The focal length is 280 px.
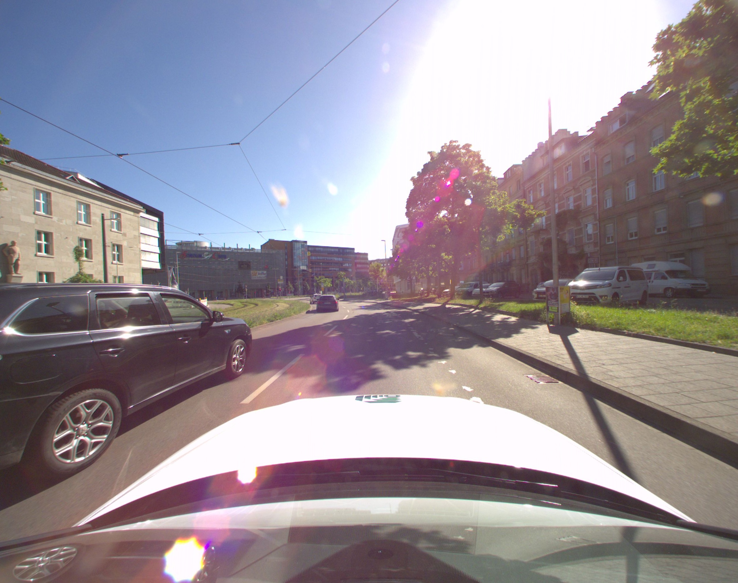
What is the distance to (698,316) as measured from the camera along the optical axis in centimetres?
743

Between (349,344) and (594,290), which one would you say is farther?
(594,290)

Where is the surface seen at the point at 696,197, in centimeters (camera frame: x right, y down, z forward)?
(2291, -651, 1965)

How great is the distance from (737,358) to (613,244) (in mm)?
28641

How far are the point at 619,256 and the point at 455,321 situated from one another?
78.5ft

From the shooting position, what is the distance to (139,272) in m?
33.4

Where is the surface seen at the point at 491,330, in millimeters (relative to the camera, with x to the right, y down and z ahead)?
(3785, 1304, 8895)

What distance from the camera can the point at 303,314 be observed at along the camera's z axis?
1935 centimetres

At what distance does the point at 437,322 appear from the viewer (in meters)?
13.2

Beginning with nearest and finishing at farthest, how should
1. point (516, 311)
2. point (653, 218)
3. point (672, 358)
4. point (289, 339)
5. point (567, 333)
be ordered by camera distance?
point (672, 358) < point (567, 333) < point (289, 339) < point (516, 311) < point (653, 218)

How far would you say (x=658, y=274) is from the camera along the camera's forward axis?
1916 centimetres

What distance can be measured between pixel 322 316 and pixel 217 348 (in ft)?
43.7

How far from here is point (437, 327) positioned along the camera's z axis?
1110cm

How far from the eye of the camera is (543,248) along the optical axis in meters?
37.5

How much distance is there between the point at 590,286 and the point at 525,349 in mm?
9474

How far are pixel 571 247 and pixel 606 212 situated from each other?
5.55 m

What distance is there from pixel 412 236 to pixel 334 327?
12.1 m

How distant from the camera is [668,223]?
21589 mm

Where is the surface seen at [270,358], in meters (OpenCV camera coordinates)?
(-2.40, 1.57, 6.42)

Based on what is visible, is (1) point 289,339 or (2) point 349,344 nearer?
(2) point 349,344

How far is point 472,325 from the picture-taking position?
10.4 metres

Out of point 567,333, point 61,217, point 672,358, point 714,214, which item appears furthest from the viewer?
point 61,217
